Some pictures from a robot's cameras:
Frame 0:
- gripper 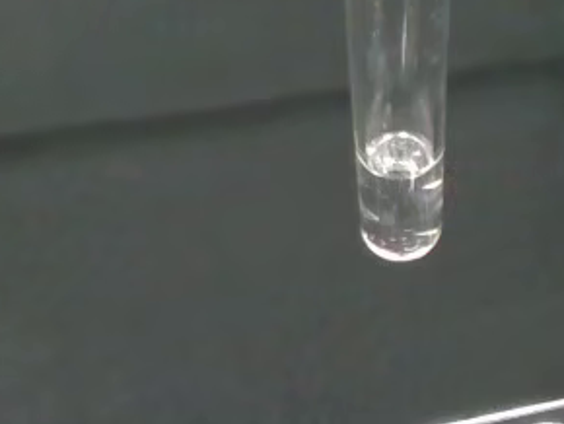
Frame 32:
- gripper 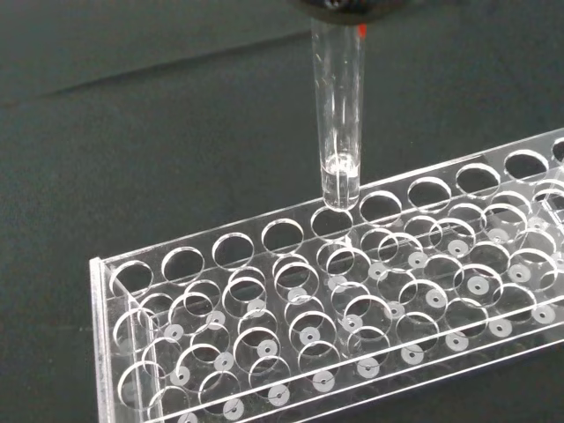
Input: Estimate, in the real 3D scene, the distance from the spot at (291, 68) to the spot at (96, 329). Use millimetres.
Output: approximately 260 mm
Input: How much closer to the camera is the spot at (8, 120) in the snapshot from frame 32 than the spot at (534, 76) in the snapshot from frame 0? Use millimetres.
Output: 77 mm
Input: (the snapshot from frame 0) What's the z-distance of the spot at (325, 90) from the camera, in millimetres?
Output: approximately 497 mm
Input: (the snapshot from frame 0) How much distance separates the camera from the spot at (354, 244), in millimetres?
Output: approximately 439 mm
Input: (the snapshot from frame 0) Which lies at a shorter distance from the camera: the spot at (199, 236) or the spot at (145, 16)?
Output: the spot at (199, 236)
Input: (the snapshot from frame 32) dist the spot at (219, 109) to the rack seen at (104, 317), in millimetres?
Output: approximately 207 mm
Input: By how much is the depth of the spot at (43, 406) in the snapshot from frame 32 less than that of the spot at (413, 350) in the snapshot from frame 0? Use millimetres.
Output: 113 mm
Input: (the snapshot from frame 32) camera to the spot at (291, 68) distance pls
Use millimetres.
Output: approximately 418 mm
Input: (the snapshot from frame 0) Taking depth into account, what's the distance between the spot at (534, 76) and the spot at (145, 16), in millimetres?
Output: approximately 172 mm
